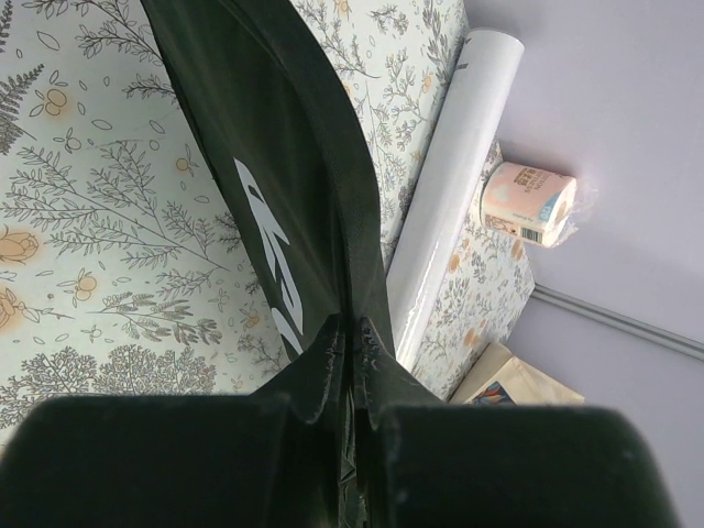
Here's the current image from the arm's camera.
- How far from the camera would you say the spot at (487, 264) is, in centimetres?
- Close to 77.2 centimetres.
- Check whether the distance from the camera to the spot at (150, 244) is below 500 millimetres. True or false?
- True.
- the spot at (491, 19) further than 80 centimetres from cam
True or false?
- False.
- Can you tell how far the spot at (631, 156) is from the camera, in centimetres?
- Looks like 53.3 centimetres.
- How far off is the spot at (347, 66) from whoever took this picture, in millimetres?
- 368 millimetres or so.
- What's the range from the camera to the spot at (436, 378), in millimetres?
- Depth: 767 millimetres.
